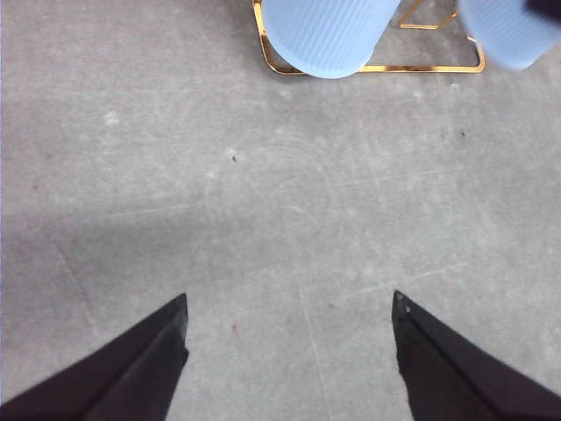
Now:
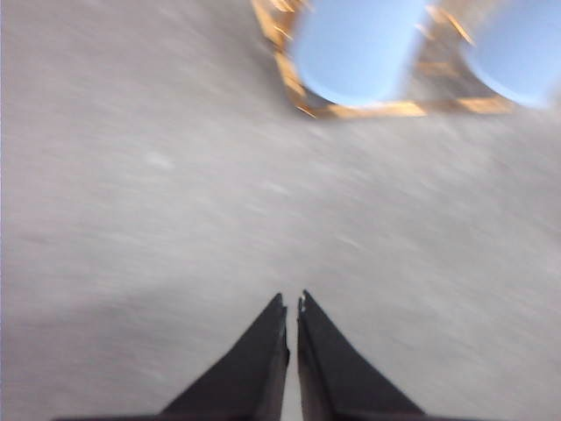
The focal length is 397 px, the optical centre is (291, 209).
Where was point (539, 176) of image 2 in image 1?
[498, 149]
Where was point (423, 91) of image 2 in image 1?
[401, 50]
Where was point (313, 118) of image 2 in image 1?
[282, 78]
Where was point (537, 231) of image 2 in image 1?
[483, 206]
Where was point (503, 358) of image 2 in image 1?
hidden
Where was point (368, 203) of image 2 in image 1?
[326, 173]
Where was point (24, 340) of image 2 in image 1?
out of view
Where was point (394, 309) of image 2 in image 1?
[336, 277]
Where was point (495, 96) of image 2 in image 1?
[474, 57]
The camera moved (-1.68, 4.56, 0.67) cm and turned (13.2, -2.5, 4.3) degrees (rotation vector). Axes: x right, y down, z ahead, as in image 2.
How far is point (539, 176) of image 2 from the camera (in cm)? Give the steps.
In image 1: (498, 149)
Lens distortion: small
Without the rotation = (498, 149) rotated by (-13.2, 2.5, -4.3) degrees = (516, 224)
Shift in y = 224 - 176 = 48 px
Pixels from centre = 224 - 209 = 15 px
Depth = (focal length * move down - pixels from centre * move ahead) / shift = (397 * 4.56 - 15 * 0.67) / 48 = (1810.32 - 10.05) / 48 = 1800.27 / 48 = 37.5 cm
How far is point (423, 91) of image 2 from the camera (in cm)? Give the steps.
In image 1: (401, 50)
Lens distortion: small
Without the rotation = (401, 50) rotated by (-13.2, 2.5, -4.3) degrees = (404, 140)
Shift in y = 140 - 91 = 49 px
Pixels from centre = 140 - 209 = -69 px
Depth = (focal length * move down - pixels from centre * move ahead) / shift = (397 * 4.56 - (-69) * 0.67) / 49 = (1810.32 - (-46.23)) / 49 = 1856.55 / 49 = 37.9 cm
